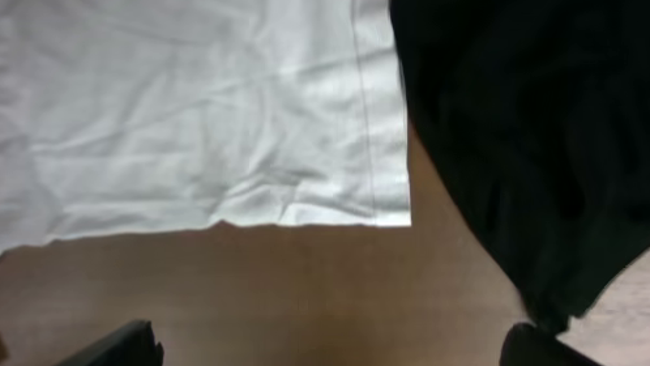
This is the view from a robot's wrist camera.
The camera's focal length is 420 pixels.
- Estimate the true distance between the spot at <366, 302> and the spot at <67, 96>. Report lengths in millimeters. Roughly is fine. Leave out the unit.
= 278
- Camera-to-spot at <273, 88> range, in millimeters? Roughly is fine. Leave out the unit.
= 298
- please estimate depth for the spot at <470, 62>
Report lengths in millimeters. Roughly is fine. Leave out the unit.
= 250
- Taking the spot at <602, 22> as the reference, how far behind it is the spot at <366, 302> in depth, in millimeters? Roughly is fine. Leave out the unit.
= 81
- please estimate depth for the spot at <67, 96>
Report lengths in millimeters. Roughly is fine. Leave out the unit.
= 328
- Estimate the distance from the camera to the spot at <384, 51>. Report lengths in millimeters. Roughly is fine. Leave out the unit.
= 280
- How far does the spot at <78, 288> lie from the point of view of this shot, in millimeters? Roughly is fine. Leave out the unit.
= 361
